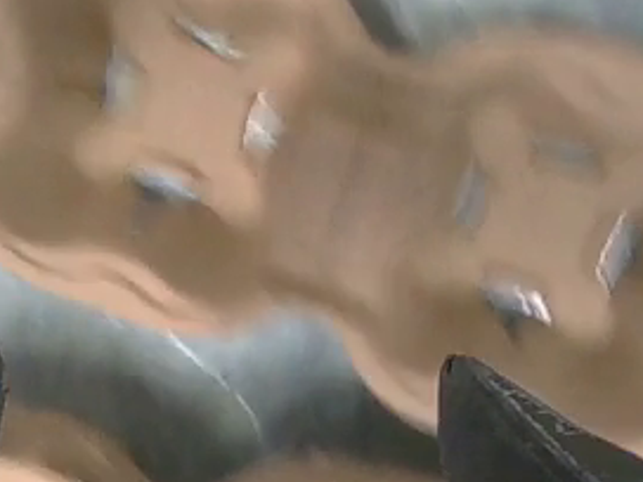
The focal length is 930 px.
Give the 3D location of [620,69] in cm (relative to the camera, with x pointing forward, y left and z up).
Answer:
(21.9, -6.9, 3.9)

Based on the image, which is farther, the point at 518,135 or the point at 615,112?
the point at 518,135

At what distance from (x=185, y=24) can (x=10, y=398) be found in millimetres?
138

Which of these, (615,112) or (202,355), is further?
(202,355)

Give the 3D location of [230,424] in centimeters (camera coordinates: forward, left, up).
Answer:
(29.8, 3.0, -6.0)

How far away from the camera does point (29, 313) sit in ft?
0.973

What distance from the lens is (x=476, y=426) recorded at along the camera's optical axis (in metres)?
0.127

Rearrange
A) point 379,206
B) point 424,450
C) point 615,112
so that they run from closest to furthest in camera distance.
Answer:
point 615,112 → point 379,206 → point 424,450

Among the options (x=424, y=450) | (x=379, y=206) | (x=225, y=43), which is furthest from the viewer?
(x=424, y=450)

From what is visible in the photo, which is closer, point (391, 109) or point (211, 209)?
point (391, 109)

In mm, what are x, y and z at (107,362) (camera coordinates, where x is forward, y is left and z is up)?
(298, 70, -40)

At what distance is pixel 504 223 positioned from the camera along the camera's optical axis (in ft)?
0.898

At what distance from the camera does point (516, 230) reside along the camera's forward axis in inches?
10.78

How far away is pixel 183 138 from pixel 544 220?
0.109 meters

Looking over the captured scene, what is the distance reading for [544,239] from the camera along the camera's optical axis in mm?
274

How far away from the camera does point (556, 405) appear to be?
24.3 centimetres

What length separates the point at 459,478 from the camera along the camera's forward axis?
0.137 metres

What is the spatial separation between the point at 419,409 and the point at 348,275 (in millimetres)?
40

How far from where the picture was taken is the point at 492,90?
0.748 ft

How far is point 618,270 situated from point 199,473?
0.146 meters

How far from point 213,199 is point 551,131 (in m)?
0.100

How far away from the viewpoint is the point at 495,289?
0.911 feet

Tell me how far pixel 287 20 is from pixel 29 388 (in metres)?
0.153
